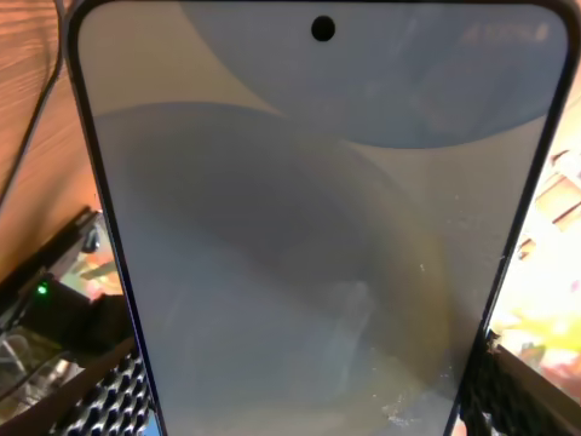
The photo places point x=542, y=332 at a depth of 43.5 inches.
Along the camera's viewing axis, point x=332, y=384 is 3.5 inches out.
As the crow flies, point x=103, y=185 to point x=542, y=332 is 51.9 inches.
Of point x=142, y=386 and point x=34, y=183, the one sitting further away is point x=34, y=183.
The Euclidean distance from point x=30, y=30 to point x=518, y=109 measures 11.7 inches.
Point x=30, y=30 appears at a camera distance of 10.0 inches.
